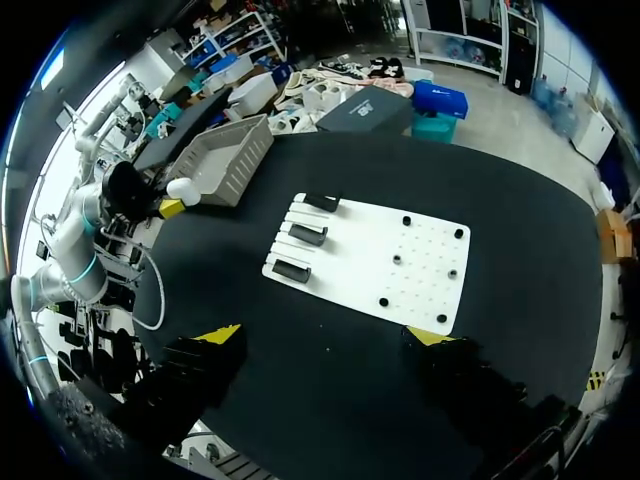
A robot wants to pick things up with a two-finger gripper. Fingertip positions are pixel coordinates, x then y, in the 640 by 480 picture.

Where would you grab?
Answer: [[292, 287], [302, 261]]

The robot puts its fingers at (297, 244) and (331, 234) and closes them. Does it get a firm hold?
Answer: No

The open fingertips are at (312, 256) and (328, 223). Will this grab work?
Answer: Yes

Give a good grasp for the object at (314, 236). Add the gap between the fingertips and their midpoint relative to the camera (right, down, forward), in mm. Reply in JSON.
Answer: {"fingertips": [[307, 250], [317, 227]], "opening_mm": 41, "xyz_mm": [-18, -19, 323]}

